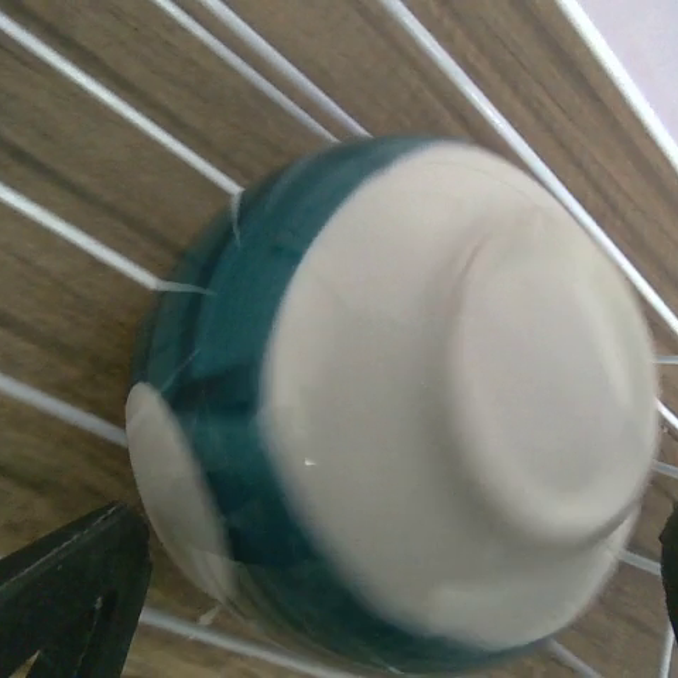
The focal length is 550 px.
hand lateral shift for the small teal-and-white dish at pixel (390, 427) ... left 0.002 m
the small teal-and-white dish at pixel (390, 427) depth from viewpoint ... 0.074 m
